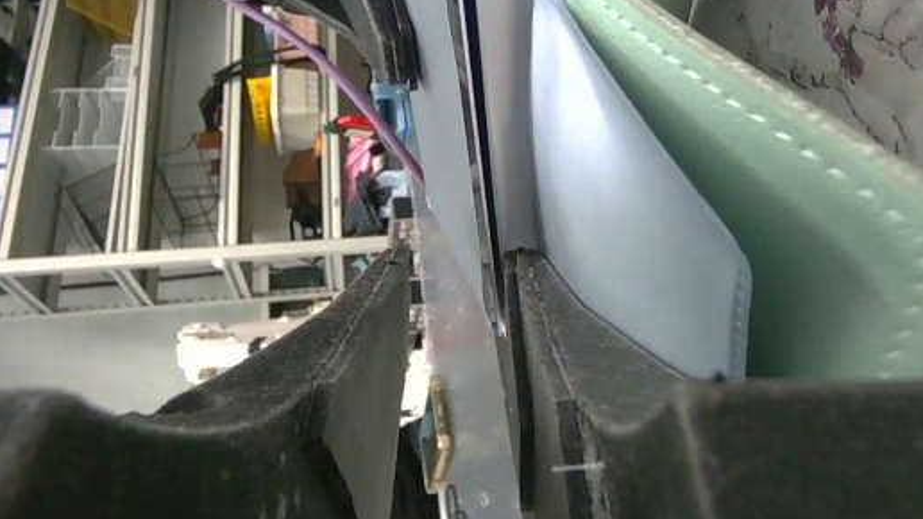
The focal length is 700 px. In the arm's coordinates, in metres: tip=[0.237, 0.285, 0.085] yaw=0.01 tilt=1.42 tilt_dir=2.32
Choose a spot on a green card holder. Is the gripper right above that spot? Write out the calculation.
Green card holder: at (870, 263)
Going straight down, the gripper lands at: (767, 244)
Offset right in the image ≈ 0.069 m
Offset up in the image ≈ 0.009 m, after correcting for the viewing angle (in raw pixels, the point is below the landing spot)
Image right, in the arm's axes = (cos(yaw), sin(yaw)) = (cos(0.01), sin(0.01)) = (1.000, 0.010)
Image up, in the arm's axes = (-sin(yaw), cos(yaw)) = (-0.010, 1.000)
Move = offset right * image right + offset up * image up = 0.069 * (1.000, 0.010) + 0.009 * (-0.010, 1.000) = (0.069, 0.010) m
Goal = tip + move = (0.237, 0.285) + (0.069, 0.010) = (0.306, 0.295) m
Distance to move = sqrt(0.069^2 + 0.010^2) = 0.070 m
Lined up (within 0.02 m)? 0.070 >= 0.02, so no
